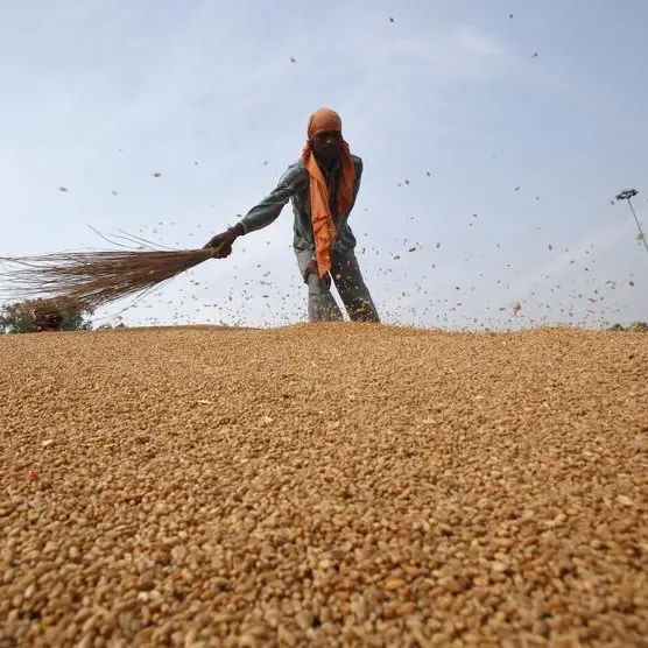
The camera depth at the trousers is 4.43 metres.
The range from the camera to the man is 4.09 metres.
Compared with pixel x=573, y=497, the orange cloth at x=322, y=189 is farther from the lens by 1.94 metres.
The vector from the trousers at x=344, y=287 to pixel x=573, y=497 has a length of 2.44 metres.
Looking through the camera, the blue long-sleeved shirt is about 4.37 metres away.
From the viewpoint of this photo, pixel x=437, y=492 is 2.22 metres away.
